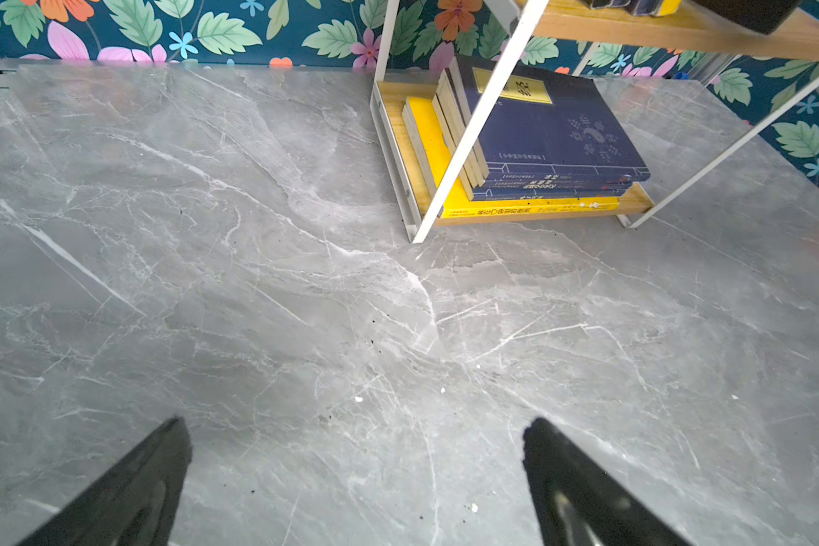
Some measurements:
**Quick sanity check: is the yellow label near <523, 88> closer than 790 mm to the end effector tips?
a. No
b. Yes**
b

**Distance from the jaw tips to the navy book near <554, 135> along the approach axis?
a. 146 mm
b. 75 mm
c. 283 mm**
c

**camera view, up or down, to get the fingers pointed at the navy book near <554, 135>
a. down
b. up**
b

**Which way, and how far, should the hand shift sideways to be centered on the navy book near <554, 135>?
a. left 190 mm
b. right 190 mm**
b

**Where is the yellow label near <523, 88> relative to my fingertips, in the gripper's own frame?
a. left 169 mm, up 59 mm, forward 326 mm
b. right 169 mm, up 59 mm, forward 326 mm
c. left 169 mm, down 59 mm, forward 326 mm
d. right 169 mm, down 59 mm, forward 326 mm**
b

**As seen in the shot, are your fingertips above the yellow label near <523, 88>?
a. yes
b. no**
b

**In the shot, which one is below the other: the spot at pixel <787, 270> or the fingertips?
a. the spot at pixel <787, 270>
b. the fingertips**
b

